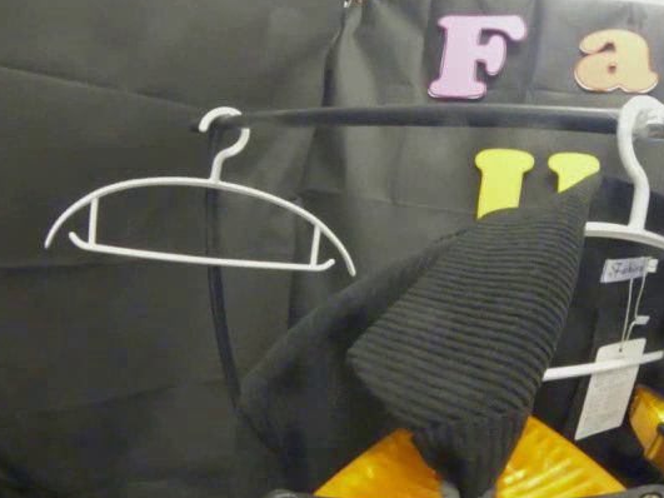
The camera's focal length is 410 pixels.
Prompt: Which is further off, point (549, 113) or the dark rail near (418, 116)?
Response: the dark rail near (418, 116)

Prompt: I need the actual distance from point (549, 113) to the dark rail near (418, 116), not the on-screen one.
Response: approx. 4.0 inches

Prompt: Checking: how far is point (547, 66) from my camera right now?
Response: approx. 34.9 inches

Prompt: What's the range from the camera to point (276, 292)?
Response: approx. 46.2 inches

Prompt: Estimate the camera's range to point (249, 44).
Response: approx. 38.7 inches

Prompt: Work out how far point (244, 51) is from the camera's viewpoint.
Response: approx. 38.5 inches

